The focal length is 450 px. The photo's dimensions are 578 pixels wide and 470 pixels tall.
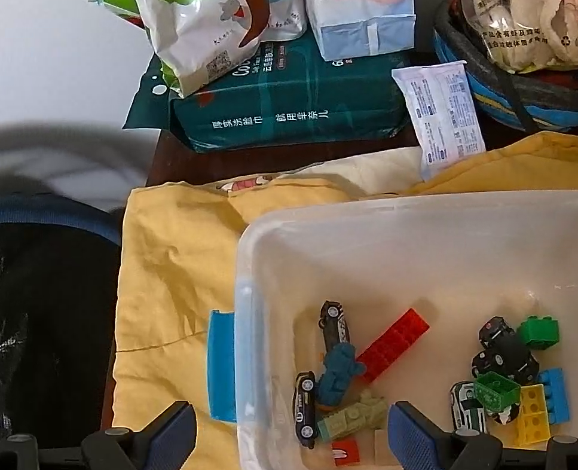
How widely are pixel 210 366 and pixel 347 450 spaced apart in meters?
0.137

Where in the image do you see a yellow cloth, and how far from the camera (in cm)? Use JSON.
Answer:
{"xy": [173, 292], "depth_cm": 42.4}

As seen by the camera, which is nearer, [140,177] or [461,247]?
[461,247]

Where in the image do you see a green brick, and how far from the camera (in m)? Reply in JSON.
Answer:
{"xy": [538, 332], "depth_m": 0.343}

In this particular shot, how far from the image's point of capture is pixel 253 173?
1.730ft

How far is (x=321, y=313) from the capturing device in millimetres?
390

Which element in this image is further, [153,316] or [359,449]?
[153,316]

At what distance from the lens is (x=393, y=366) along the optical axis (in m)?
0.373

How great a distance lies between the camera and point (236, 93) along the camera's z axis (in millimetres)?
475

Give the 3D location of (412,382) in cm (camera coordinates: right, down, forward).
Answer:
(10.8, 12.6, 36.3)

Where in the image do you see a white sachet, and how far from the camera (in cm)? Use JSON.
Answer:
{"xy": [447, 115], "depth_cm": 44.4}

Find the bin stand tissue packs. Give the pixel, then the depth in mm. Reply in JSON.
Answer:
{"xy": [292, 106], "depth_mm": 489}

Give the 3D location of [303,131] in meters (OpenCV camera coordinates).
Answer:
(0.017, -0.122, 0.517)

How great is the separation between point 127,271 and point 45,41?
45.1 cm

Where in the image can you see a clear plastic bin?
(412, 220)

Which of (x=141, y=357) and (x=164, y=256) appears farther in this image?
(x=164, y=256)

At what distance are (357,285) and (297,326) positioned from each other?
0.069 m

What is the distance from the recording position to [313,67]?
1.532 ft

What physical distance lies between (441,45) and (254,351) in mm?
402

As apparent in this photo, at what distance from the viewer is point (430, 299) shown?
39.7 cm

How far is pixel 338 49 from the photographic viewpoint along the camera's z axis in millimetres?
451

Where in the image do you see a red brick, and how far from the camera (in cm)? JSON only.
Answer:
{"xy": [395, 344], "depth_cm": 36.5}

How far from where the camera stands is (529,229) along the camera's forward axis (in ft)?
1.011
